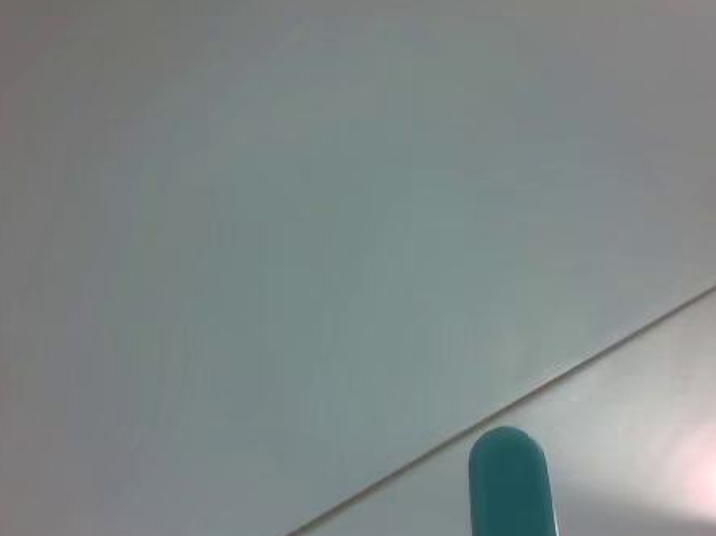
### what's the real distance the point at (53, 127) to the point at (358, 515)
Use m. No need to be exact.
0.32 meters.

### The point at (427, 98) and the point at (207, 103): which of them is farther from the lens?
The point at (427, 98).

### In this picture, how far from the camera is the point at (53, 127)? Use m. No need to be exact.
0.39 meters.

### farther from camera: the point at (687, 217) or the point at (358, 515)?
The point at (687, 217).

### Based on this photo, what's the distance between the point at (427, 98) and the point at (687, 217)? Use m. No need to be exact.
0.30 meters.

